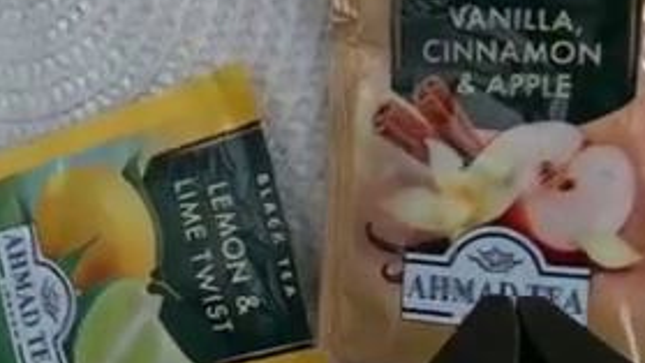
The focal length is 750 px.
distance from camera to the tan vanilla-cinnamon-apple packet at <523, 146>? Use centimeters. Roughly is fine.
I'd say 12 centimeters.
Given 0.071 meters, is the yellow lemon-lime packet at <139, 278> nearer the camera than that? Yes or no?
no
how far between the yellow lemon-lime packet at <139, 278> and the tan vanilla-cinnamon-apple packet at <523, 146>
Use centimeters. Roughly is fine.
8 centimeters
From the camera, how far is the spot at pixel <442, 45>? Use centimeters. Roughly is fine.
Close to 13 centimeters.
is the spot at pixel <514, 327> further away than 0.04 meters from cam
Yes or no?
yes
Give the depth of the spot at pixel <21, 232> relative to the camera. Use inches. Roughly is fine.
About 7 inches.
